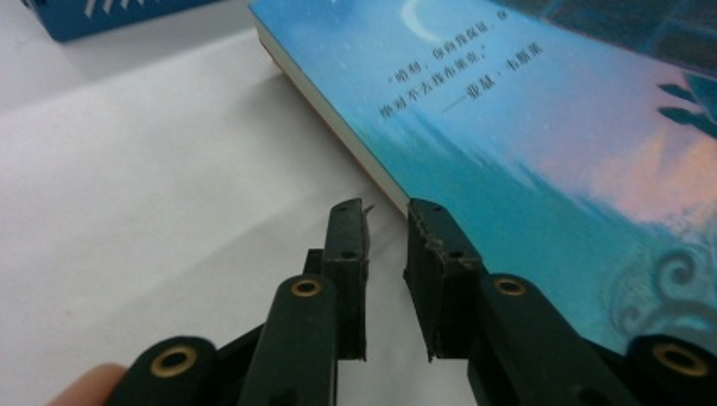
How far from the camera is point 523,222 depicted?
0.092 m

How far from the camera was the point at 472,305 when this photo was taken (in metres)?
0.070

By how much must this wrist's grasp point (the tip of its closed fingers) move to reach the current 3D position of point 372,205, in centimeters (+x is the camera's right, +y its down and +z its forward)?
(-0.4, -0.7, 2.6)

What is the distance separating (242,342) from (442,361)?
0.245 ft

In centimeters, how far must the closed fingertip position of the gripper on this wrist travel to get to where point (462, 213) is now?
2.6

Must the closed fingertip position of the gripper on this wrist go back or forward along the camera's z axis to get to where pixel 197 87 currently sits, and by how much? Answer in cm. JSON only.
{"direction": "forward", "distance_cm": 3.0}

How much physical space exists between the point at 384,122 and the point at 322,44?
0.044 m

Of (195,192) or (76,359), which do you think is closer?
(76,359)

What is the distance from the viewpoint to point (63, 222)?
0.361 ft

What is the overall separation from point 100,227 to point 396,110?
0.096m

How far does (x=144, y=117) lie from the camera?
133mm

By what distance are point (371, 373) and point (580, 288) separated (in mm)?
64

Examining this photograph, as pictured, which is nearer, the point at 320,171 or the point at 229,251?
the point at 229,251

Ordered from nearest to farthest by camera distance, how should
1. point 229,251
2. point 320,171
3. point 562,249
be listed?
point 562,249 → point 229,251 → point 320,171

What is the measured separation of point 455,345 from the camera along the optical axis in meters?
0.072

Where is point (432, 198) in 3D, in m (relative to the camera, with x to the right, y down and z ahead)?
(0.019, -0.001, 0.093)

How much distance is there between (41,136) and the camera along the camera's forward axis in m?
0.120

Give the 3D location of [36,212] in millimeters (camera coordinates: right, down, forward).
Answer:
(-97, 3, 109)

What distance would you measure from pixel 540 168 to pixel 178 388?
0.310 ft

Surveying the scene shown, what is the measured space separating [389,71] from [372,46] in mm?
14

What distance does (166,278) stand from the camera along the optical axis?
11.0 cm

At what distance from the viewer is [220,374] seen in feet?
0.201

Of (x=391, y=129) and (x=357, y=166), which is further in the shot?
(x=357, y=166)

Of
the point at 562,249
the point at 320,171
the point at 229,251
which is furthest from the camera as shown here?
the point at 320,171

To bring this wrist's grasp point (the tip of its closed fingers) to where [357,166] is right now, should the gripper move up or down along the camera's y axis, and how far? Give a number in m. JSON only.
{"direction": "up", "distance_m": 0.022}

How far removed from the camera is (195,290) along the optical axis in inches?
4.35

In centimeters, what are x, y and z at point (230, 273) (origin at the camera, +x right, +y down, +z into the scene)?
(-4.0, 2.2, 11.5)
